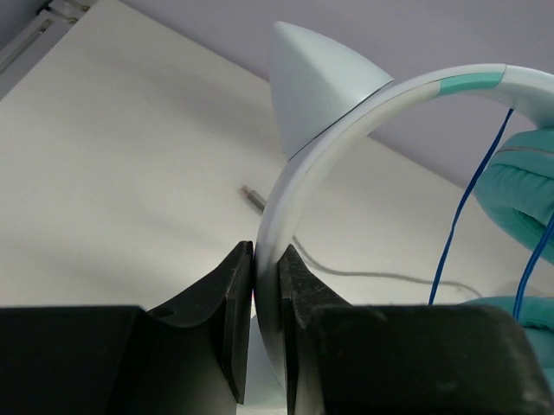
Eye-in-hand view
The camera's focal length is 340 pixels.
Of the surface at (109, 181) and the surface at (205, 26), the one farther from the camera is the surface at (205, 26).
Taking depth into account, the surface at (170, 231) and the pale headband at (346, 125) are 12.2 inches apart.
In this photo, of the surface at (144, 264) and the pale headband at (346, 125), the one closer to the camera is the pale headband at (346, 125).
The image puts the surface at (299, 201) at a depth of 4.7 inches.
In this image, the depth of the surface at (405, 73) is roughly 17.6 inches.
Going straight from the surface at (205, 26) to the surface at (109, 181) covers 10.1 inches.
